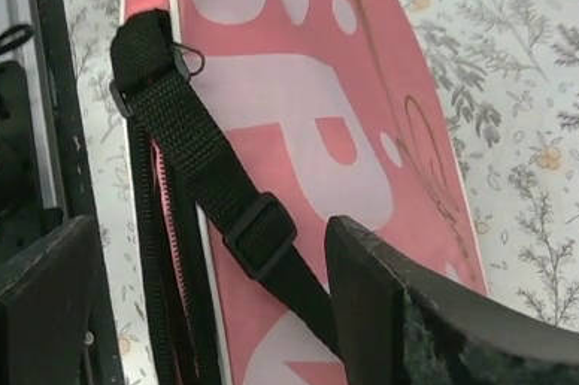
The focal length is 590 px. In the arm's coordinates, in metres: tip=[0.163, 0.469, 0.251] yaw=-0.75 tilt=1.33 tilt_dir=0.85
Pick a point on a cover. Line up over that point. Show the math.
Cover: pixel (312, 91)
Where the gripper would land: (220, 263)
Gap right in the picture ≈ 0.033 m
Gap up in the picture ≈ 0.072 m
Picture right, in the arm's axes = (cos(yaw), sin(yaw)) = (cos(-0.75), sin(-0.75)) = (0.732, -0.682)
Picture up, in the arm's axes = (-sin(yaw), cos(yaw)) = (0.682, 0.732)
Move = gap right * picture right + gap up * picture up = 0.033 * (0.732, -0.682) + 0.072 * (0.682, 0.732) = (0.073, 0.030) m
New position = tip + move = (0.163, 0.469) + (0.073, 0.030) = (0.236, 0.499) m
Distance to move = sqrt(0.073^2 + 0.030^2) = 0.079 m
Lined up to begin with (within 0.02 m)? 0.079 >= 0.02, so no
